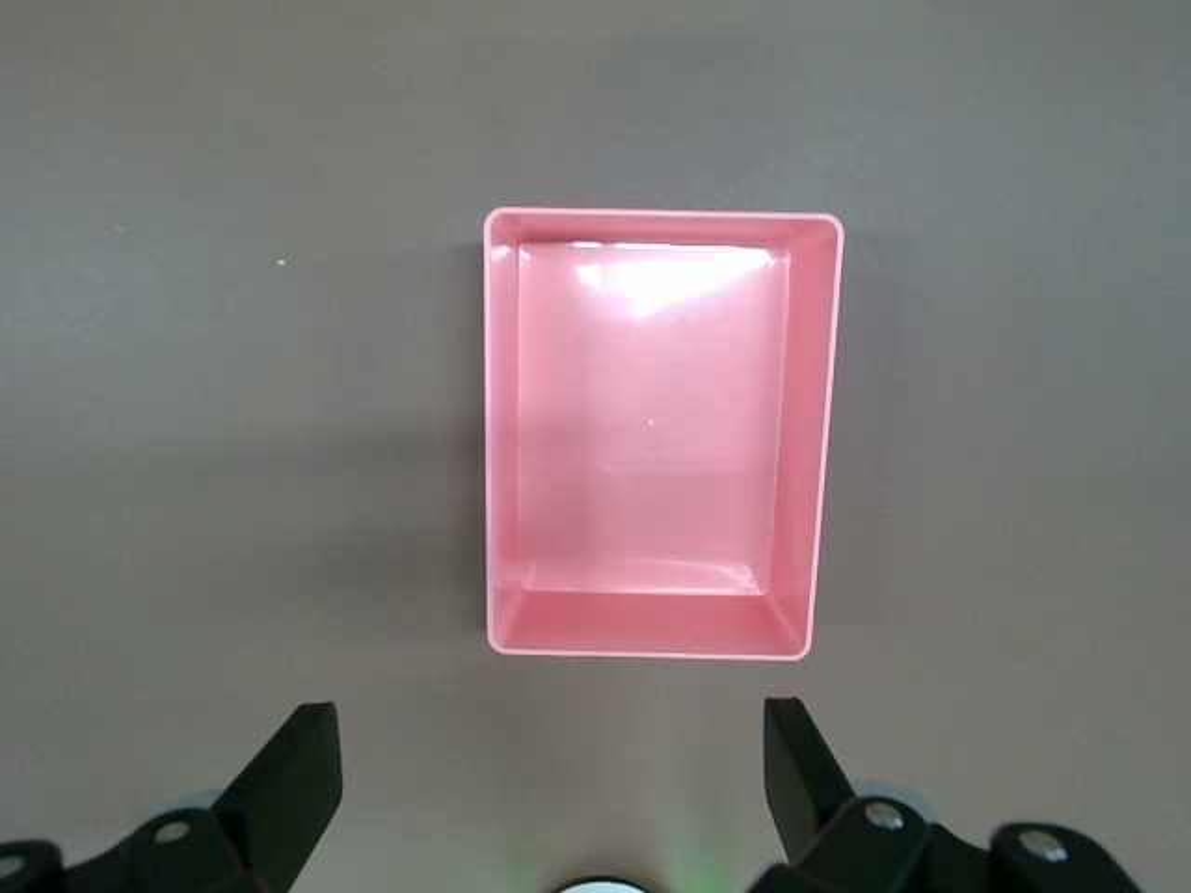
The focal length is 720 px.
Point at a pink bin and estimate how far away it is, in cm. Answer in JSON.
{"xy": [801, 447], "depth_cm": 54.9}
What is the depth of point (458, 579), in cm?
63.0
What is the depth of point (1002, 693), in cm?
64.5
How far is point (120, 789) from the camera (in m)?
0.68
